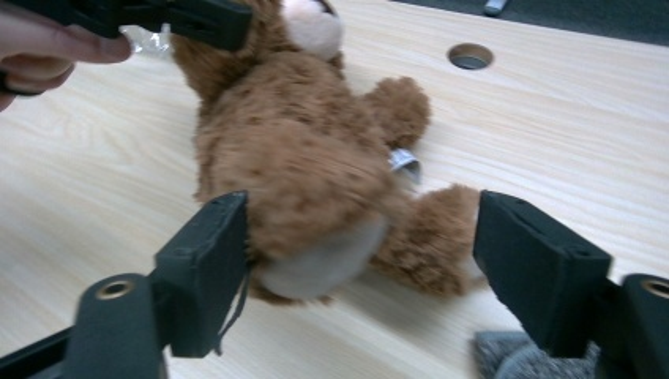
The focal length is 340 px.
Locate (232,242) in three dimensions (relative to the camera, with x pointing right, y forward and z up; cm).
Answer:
(-2.5, 8.4, -1.3)

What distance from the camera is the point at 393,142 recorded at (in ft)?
0.948

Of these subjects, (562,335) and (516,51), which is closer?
(562,335)

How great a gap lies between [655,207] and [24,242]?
512 millimetres

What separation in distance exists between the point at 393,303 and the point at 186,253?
195 mm

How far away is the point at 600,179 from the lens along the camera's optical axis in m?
0.277

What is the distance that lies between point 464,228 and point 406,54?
253mm

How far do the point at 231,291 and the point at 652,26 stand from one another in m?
1.992

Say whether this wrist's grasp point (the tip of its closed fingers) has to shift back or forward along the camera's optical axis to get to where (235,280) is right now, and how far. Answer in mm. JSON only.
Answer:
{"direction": "back", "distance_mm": 26}

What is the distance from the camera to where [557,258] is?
0.068m

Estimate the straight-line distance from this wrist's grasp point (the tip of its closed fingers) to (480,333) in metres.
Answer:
0.148

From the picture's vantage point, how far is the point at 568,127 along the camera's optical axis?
0.311 metres

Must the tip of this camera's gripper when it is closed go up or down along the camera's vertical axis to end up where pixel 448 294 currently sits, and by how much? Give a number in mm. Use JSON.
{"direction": "down", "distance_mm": 63}

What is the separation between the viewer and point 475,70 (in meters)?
0.368

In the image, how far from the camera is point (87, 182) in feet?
1.065

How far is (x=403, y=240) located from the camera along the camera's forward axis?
0.220m

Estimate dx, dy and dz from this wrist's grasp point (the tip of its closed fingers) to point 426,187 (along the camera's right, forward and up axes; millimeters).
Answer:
(69, 175, 8)

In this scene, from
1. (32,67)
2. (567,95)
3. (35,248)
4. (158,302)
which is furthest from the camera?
(567,95)

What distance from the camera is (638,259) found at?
23.7 centimetres

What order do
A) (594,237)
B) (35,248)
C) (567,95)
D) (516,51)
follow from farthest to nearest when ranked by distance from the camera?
(516,51) → (567,95) → (35,248) → (594,237)

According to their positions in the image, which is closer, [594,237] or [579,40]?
[594,237]

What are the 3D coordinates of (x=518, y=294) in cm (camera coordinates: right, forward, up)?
(4.4, 8.1, -2.5)

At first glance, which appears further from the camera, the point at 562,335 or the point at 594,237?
the point at 594,237

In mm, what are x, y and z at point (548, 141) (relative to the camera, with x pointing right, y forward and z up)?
(191, 304, 43)

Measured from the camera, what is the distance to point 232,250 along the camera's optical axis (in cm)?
8.4

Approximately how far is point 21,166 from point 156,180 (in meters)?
0.156

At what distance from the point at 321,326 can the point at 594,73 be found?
0.367 m
